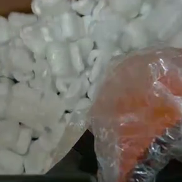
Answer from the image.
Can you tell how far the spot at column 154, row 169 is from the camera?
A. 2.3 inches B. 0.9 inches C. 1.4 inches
A
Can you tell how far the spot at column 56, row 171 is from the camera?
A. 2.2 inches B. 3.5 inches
A
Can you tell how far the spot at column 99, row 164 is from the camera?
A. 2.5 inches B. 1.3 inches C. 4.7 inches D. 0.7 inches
A
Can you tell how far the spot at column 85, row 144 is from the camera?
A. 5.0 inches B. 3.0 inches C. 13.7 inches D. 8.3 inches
B
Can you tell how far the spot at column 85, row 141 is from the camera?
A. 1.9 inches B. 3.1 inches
B
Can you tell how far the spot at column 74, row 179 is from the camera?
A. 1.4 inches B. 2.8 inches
A
